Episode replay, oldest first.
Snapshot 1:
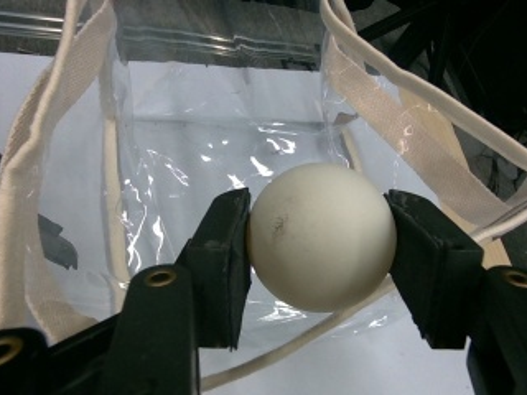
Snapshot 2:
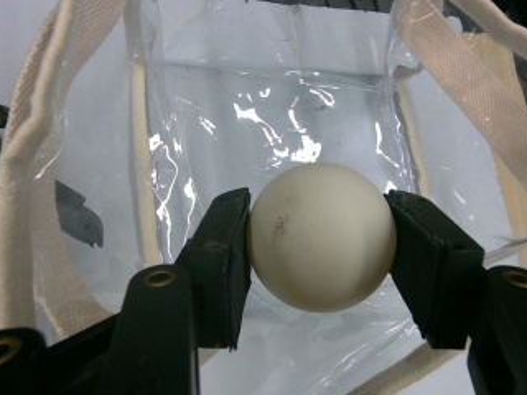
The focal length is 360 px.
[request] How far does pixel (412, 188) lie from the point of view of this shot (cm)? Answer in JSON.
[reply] {"result_cm": 32.1}
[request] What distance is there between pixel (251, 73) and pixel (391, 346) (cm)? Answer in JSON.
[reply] {"result_cm": 25.8}
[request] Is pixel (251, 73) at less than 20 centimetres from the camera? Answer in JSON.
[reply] {"result": false}
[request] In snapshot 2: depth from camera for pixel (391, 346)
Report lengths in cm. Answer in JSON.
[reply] {"result_cm": 28.3}
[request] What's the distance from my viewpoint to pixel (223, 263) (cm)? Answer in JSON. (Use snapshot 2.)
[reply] {"result_cm": 6.9}
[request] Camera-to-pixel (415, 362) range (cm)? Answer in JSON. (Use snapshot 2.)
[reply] {"result_cm": 8.1}
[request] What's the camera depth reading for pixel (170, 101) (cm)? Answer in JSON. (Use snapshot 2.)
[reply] {"result_cm": 29.3}
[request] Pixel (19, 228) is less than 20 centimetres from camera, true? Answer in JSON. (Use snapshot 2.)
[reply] {"result": true}
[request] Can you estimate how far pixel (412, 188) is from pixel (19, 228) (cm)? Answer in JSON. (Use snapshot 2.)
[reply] {"result_cm": 30.4}
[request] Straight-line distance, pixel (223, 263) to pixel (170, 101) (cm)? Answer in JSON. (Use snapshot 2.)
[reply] {"result_cm": 25.0}
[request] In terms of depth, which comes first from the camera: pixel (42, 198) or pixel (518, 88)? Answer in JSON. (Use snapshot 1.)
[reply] {"result": "pixel (42, 198)"}
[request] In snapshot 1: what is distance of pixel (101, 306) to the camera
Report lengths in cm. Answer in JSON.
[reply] {"result_cm": 27.3}
